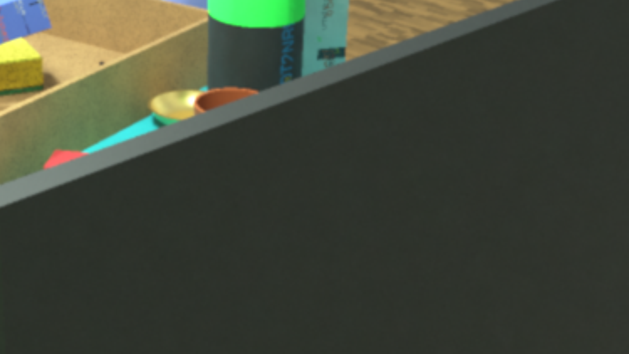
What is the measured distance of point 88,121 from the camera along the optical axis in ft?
4.57

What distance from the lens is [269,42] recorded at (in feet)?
4.23

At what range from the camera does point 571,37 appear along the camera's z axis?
111.0cm

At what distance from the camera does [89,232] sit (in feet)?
2.52

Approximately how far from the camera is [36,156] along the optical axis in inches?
52.49

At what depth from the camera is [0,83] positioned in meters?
1.50
